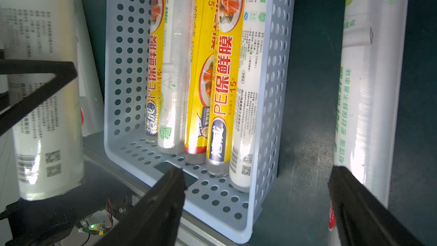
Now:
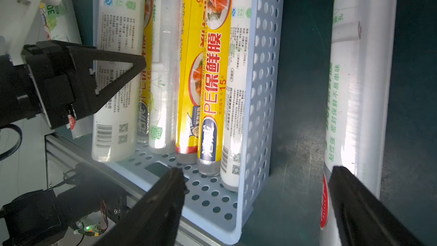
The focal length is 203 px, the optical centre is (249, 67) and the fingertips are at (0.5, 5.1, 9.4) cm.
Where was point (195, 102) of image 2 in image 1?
[204, 103]
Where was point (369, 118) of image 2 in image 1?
[379, 121]
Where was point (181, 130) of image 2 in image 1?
[190, 130]
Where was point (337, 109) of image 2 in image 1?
[347, 112]
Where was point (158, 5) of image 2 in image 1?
[170, 7]
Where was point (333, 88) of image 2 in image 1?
[344, 91]
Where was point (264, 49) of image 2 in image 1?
[276, 52]
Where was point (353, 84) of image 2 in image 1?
[364, 88]
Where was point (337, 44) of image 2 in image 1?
[349, 49]
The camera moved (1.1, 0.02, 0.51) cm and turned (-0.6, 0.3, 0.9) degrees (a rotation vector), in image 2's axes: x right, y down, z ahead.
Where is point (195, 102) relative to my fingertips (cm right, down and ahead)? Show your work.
Same point in image 1: (204, 103)
Lens distortion: small
With the camera's turn undone = (204, 103) rotated by (0.6, -0.3, -0.9) degrees = (204, 102)
Parallax in x = 204 - 195 = 9 px, too small to triangulate
Depth: about 26.6 cm
Right of the camera: about -7.2 cm
Down from the camera: about 4.3 cm
Offset = (right, down, depth) - fingertips = (-7.2, 4.3, 26.6) - (0.5, 5.1, 9.4) = (-7.7, -0.8, 17.2) cm
Between the fingers? no
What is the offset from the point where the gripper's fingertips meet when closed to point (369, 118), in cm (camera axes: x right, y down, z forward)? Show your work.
Same point in image 1: (379, 121)
Lens distortion: small
With the camera's turn undone = (379, 121) rotated by (0.6, -0.3, -0.9) degrees = (378, 117)
Parallax in x = 378 - 369 = 9 px, too small to triangulate
Depth: about 16.3 cm
Right of the camera: about 9.6 cm
Down from the camera: about 3.8 cm
Offset = (right, down, depth) - fingertips = (9.6, 3.8, 16.3) - (0.5, 5.1, 9.4) = (9.1, -1.3, 6.9) cm
Between the fingers? no
